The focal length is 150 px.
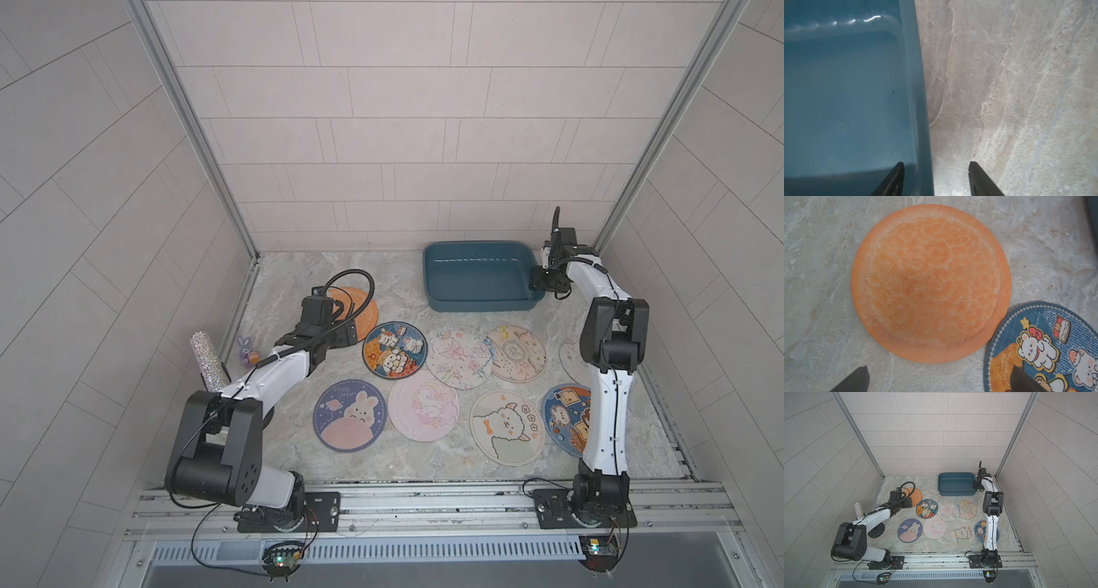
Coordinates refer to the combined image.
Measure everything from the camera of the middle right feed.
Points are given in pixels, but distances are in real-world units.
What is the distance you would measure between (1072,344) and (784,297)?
0.361 meters

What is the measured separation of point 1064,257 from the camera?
0.227 m

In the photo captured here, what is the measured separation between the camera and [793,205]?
0.197 metres

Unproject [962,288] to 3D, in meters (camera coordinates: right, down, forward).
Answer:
(0.027, -0.007, 0.192)

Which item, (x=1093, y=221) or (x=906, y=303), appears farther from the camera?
(x=1093, y=221)

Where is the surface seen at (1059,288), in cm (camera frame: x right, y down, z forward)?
(17.1, -0.8, 21.6)

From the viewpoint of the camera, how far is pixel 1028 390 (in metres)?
0.076

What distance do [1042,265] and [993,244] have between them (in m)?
0.082

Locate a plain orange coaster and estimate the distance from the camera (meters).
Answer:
[930,283], 0.189 meters

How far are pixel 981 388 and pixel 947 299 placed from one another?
0.336 feet

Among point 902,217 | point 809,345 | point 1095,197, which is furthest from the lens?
point 1095,197

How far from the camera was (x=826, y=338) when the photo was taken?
171 mm

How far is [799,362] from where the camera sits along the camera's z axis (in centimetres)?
16.4

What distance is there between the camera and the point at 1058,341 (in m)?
0.199

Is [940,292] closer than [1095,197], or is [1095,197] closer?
[940,292]

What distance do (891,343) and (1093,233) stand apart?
0.356 metres

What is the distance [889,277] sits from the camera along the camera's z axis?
0.611 ft

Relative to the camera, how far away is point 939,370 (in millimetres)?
178
